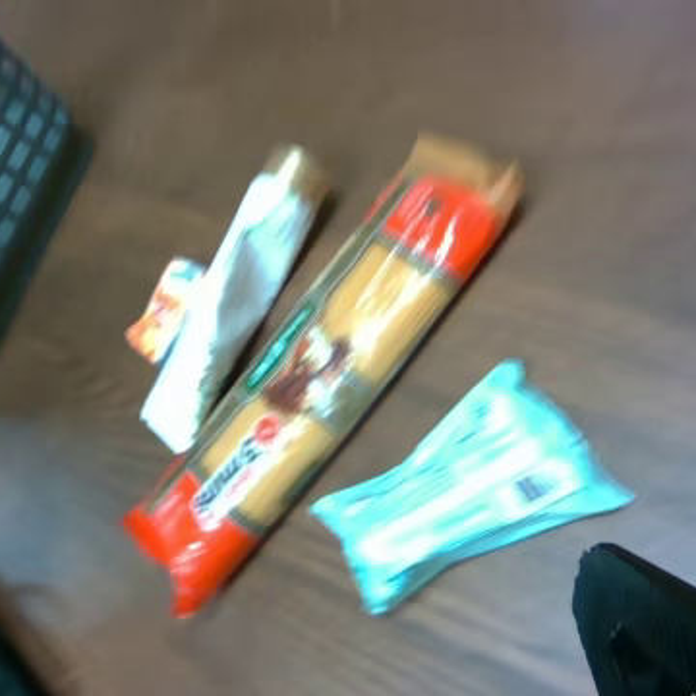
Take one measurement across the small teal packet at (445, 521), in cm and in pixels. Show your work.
Physical span ≈ 12.9 cm
Edge pixels: (358, 587), (573, 426)
Span in the image = sqrt((573 - 358)^2 + (587 - 426)^2) = 269 px
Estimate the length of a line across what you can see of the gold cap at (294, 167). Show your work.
Physical span ≈ 4.4 cm
Edge pixels: (271, 153), (327, 187)
Span in the image = sqrt((327 - 271)^2 + (187 - 153)^2) = 66 px
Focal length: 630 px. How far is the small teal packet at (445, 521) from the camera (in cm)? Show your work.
Depth = focal length * physical span / span in the image = 630 * 12.9 / 269 = 30.2 cm
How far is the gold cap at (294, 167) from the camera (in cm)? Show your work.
Depth = focal length * physical span / span in the image = 630 * 4.4 / 66 = 42.0 cm
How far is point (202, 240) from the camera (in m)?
0.52
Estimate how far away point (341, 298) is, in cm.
36.9
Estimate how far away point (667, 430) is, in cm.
28.0
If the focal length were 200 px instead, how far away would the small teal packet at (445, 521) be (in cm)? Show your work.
Depth = focal length * physical span / span in the image = 200 * 12.9 / 269 = 9.6 cm
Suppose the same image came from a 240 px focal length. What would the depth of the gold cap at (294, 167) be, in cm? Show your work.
Depth = focal length * physical span / span in the image = 240 * 4.4 / 66 = 16.0 cm
